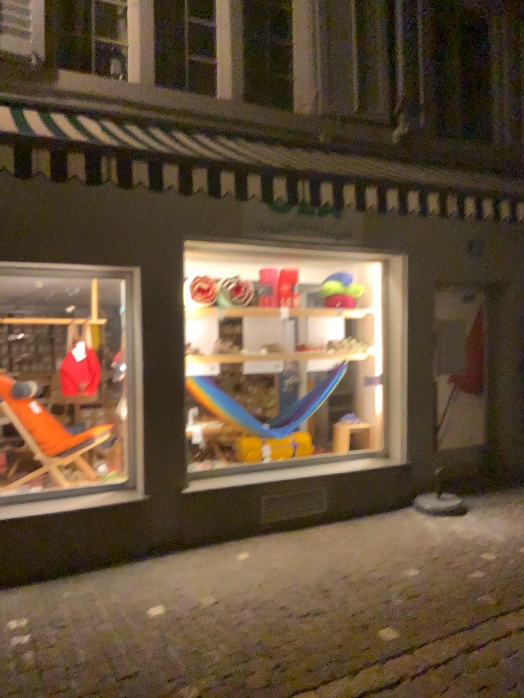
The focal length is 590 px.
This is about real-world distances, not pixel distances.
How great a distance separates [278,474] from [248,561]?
868 millimetres

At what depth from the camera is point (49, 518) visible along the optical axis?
414 centimetres

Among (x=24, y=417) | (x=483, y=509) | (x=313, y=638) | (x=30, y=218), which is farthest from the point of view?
(x=483, y=509)

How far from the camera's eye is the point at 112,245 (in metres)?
4.43

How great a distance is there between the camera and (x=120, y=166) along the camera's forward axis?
310 cm

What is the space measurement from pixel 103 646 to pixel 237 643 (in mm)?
735

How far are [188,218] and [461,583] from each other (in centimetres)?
330

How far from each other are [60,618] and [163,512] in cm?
116

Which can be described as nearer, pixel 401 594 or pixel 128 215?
pixel 401 594

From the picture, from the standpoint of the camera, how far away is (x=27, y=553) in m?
4.09

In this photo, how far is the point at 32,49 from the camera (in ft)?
13.3

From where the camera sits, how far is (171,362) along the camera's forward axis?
15.5ft

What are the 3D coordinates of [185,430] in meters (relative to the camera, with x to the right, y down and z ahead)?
(-0.60, 0.71, 4.65)

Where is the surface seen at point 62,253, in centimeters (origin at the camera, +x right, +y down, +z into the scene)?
(-144, -64, 427)

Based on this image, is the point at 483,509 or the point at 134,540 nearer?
the point at 134,540

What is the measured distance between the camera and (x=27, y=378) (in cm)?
445

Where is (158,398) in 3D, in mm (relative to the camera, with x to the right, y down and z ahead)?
(-827, 458, 4738)

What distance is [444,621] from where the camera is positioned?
3.43 m

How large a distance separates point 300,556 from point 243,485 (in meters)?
0.76

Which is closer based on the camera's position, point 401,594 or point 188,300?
point 401,594

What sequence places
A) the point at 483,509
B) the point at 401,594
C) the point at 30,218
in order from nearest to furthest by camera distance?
the point at 401,594 → the point at 30,218 → the point at 483,509

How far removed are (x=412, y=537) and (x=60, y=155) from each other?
368cm

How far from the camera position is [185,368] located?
4.62 meters
